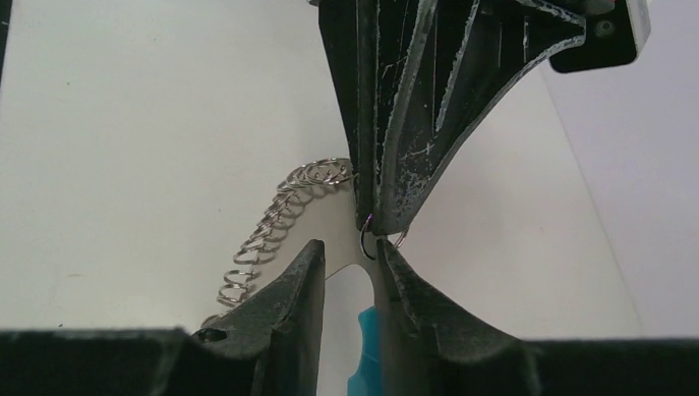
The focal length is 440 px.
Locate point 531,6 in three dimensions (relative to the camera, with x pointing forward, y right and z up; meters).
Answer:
(0.147, 0.062, 0.065)

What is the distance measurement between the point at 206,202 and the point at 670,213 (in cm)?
58.6

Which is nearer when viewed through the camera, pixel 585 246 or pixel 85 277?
pixel 85 277

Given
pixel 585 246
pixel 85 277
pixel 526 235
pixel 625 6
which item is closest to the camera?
pixel 625 6

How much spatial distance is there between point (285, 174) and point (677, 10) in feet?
1.949

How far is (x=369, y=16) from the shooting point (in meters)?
0.133

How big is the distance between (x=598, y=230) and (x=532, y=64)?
1.810ft

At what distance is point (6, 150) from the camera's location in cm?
23.1

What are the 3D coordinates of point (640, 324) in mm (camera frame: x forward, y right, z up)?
(579, 391, -170)

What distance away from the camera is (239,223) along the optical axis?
0.295 metres

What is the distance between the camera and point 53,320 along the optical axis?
0.706ft

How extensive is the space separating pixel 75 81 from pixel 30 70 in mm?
23

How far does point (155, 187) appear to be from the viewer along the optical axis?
270 millimetres

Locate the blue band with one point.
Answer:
(356,382)

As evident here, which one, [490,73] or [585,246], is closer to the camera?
[490,73]

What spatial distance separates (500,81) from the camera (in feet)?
0.514

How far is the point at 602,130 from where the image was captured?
64.2 centimetres

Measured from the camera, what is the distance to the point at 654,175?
0.583 metres
